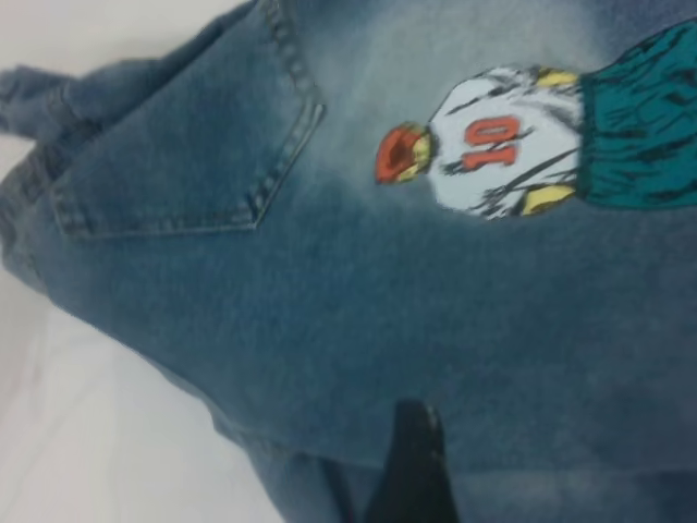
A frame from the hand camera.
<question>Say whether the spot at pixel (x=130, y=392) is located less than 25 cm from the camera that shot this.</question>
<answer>nope</answer>
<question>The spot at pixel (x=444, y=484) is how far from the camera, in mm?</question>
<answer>92</answer>
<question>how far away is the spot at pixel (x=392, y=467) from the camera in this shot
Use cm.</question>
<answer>9.6</answer>
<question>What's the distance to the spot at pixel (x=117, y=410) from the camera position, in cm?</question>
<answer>38.6</answer>
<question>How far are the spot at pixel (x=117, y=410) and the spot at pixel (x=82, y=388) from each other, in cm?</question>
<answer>3.7</answer>
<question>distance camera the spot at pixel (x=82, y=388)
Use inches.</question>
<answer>16.0</answer>
